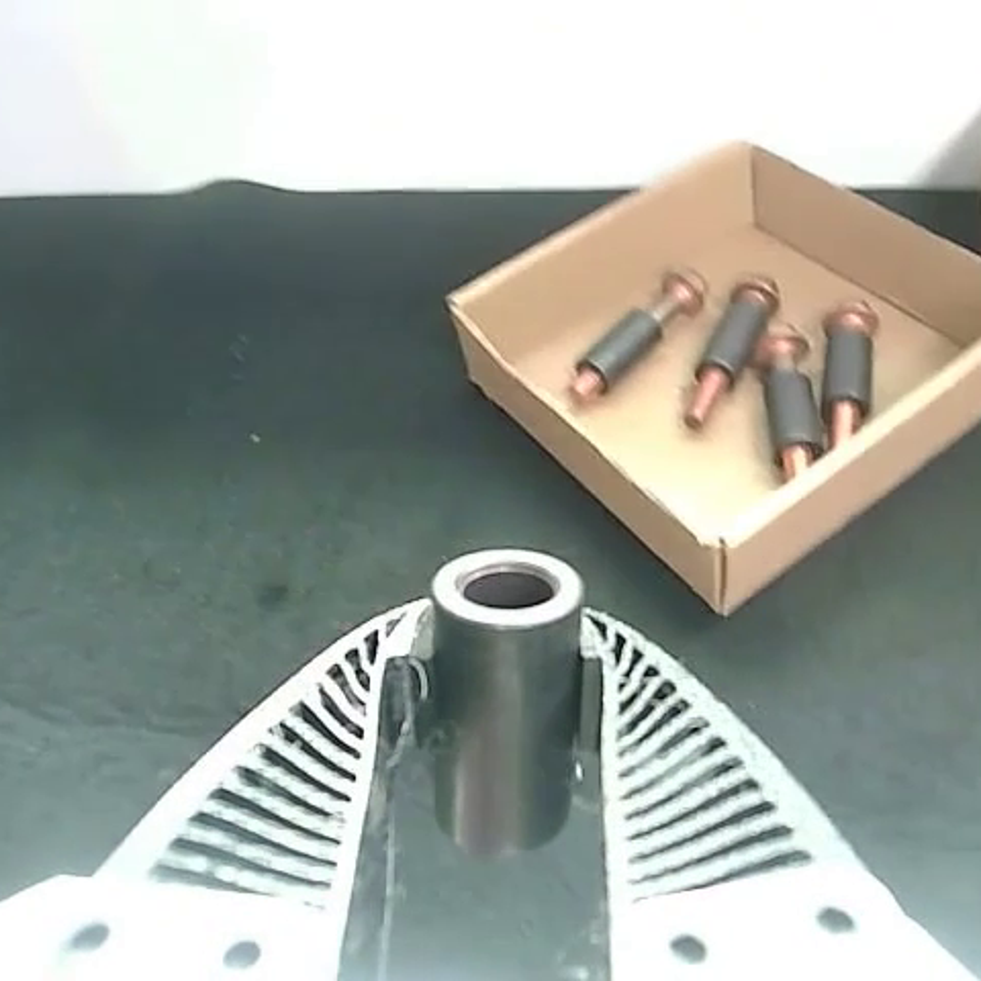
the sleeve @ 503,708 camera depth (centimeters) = 12
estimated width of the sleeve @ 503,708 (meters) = 0.02
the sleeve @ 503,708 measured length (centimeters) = 4
